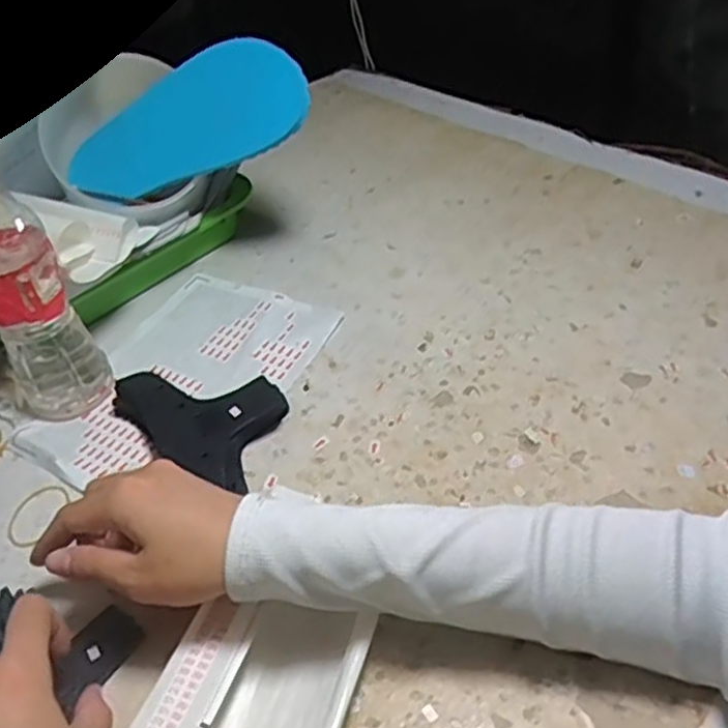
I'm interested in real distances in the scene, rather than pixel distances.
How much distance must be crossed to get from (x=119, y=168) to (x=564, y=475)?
0.41 metres

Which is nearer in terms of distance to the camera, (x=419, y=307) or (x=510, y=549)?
(x=510, y=549)

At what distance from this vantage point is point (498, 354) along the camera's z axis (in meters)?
0.51

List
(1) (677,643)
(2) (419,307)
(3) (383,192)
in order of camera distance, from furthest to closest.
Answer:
(3) (383,192) > (2) (419,307) > (1) (677,643)

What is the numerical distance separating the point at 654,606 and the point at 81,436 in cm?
36.8

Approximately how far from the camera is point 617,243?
593 mm

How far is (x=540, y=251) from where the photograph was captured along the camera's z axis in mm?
586

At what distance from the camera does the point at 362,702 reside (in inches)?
14.05

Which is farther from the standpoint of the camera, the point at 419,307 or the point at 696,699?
the point at 419,307

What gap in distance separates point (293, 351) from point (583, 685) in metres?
0.29

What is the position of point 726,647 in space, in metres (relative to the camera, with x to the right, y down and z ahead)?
(0.152, 0.119, 0.314)

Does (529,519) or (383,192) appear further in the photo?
(383,192)

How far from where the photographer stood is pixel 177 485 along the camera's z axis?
0.36m

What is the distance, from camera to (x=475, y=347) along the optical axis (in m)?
0.52

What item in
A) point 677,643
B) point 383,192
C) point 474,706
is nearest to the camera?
point 677,643

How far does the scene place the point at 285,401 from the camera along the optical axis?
1.615 feet

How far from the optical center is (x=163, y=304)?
0.59 meters

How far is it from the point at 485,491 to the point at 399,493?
0.05m

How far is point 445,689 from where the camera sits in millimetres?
359

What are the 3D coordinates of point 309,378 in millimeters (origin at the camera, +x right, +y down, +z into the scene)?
(-38, 10, 517)

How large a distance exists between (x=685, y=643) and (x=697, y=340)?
0.24 m

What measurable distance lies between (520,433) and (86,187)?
395 millimetres

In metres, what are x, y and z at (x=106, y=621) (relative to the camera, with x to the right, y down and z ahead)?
(-0.137, 0.137, 0.395)
